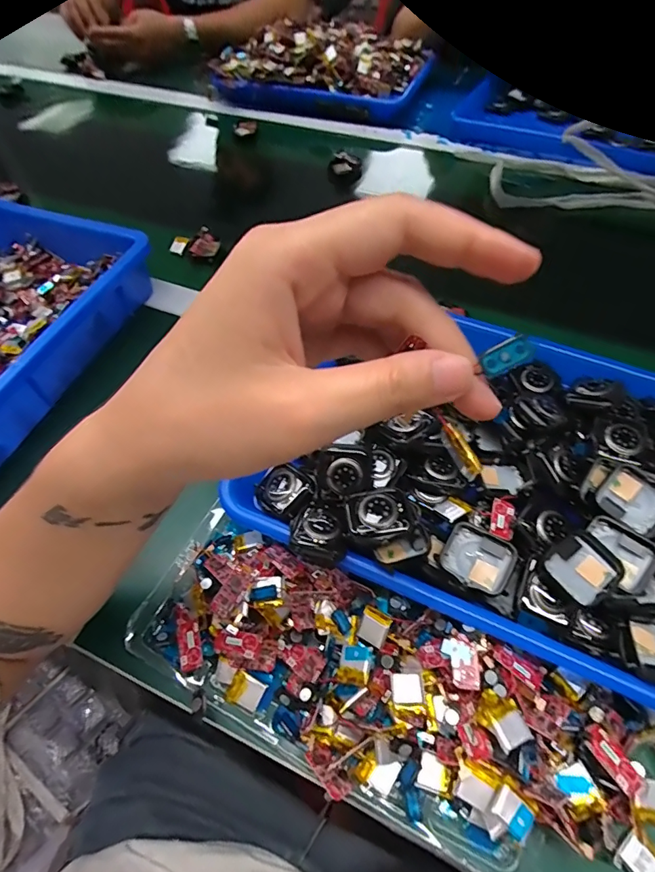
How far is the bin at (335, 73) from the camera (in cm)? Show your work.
Edges: (215, 58), (424, 83)
True span: about 34.3 cm
Span in the image = sqrt((424 - 215)^2 + (83 - 58)^2) = 210 px
Focal length: about 460 px
Distance from the camera = focal length * true span / span in the image = 460 * 34.3 / 210 = 75.1 cm
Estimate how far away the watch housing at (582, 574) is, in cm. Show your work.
Edges: (554, 544), (606, 594)
True span: about 4.4 cm
Span in the image = sqrt((606 - 554)^2 + (594 - 544)^2) = 72 px
Distance from the camera = focal length * true span / span in the image = 460 * 4.4 / 72 = 28.1 cm
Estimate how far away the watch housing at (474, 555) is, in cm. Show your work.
Edges: (444, 544), (510, 577)
True span: about 4.7 cm
Span in the image = sqrt((510 - 444)^2 + (577 - 544)^2) = 74 px
Distance from the camera = focal length * true span / span in the image = 460 * 4.7 / 74 = 29.2 cm
